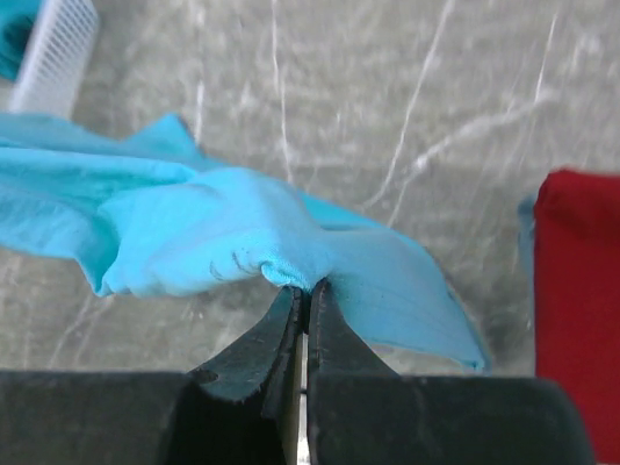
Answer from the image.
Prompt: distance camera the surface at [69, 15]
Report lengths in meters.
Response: About 0.560 m

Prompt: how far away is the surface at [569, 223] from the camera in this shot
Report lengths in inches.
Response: About 13.1 in

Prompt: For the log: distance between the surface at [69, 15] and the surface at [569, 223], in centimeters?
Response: About 59.5 cm

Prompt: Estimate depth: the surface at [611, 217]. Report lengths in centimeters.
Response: About 32.3 cm

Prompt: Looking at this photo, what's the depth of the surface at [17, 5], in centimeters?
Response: About 56.6 cm

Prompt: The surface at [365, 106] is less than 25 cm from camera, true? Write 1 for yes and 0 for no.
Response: 0

